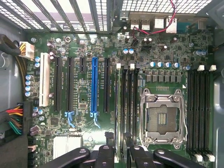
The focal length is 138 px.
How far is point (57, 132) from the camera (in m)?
0.233
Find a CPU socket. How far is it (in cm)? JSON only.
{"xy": [161, 116], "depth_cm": 23.6}
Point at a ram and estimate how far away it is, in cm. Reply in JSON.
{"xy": [118, 101], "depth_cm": 23.4}
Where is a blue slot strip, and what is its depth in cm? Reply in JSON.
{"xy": [94, 86], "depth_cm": 23.0}
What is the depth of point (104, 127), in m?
0.235
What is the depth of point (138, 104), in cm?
23.6
